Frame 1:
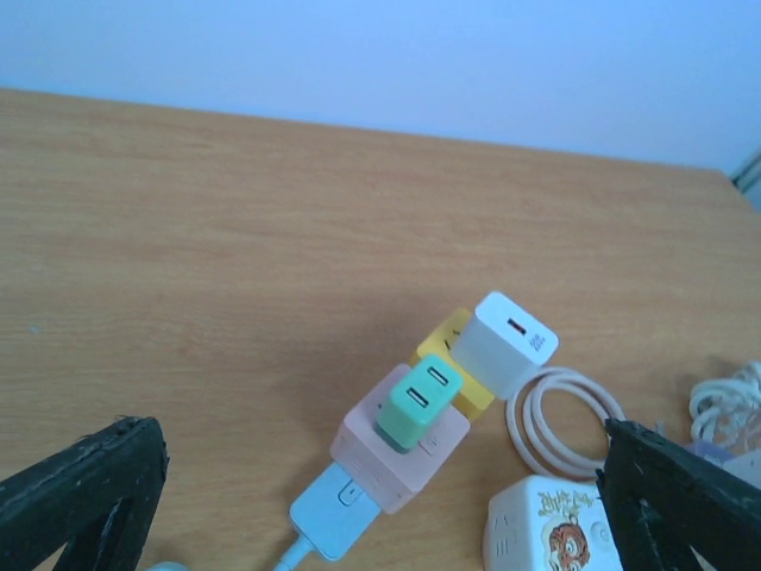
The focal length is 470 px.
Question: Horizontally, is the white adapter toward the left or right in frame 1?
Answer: Right

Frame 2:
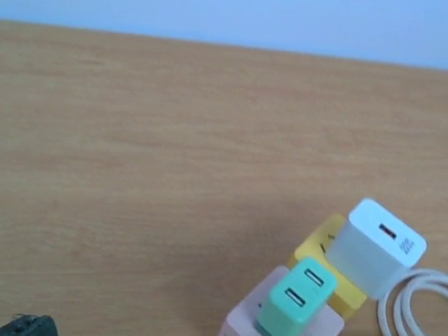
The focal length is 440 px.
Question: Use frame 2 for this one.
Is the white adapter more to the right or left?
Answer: Right

